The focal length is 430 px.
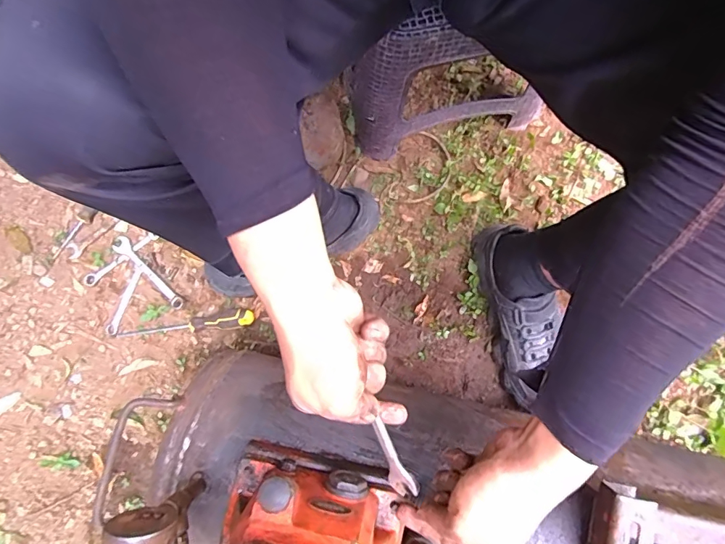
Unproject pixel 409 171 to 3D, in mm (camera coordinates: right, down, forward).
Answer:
(84, -177, 762)

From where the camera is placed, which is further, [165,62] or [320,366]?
[320,366]

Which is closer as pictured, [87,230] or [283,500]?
[283,500]

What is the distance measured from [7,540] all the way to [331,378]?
2.416 ft

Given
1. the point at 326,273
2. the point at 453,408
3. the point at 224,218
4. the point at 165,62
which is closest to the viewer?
the point at 165,62

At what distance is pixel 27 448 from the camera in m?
0.695

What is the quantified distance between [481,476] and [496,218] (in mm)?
512

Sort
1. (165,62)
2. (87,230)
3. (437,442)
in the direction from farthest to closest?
1. (87,230)
2. (437,442)
3. (165,62)

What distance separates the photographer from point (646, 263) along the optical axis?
0.259m

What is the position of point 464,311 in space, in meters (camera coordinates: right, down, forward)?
(0.169, 0.066, 0.718)

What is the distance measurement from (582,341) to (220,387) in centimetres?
36.5

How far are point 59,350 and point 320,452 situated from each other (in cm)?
55.1

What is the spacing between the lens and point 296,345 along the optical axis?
0.922ft

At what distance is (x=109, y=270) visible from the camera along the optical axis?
2.464ft

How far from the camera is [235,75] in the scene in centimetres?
23.7

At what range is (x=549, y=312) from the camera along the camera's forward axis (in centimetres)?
62.9

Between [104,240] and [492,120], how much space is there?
0.712 meters

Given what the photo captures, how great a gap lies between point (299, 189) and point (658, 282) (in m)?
0.221

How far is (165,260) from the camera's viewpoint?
753mm

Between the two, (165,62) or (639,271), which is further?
(639,271)

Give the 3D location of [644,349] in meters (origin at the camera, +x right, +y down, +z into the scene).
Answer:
(0.169, 0.046, 0.260)

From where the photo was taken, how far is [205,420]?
447 mm

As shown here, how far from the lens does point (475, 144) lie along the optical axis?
75.8 cm
